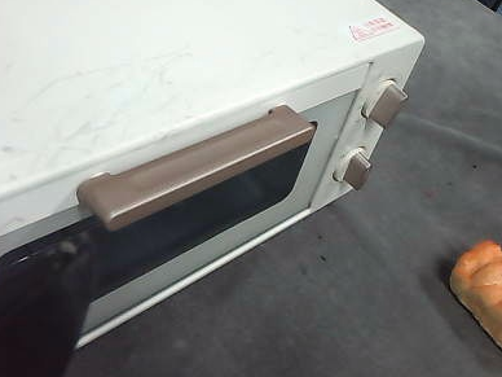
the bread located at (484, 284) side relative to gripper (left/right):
Right
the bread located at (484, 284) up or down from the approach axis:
Down
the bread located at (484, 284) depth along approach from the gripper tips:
12.4 inches
